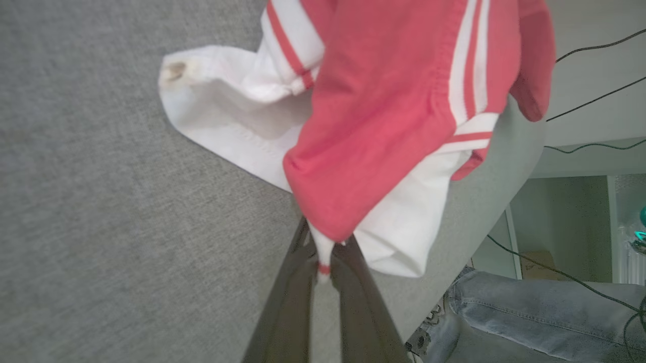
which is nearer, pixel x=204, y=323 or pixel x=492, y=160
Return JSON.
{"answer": "pixel x=204, y=323"}
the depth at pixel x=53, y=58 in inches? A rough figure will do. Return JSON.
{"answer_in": 3}
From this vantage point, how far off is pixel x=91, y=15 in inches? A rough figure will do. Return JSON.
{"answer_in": 3}
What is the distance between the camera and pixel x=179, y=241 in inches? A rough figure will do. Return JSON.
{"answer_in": 4}
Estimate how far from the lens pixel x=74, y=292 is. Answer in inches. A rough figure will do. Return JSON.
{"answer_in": 3}
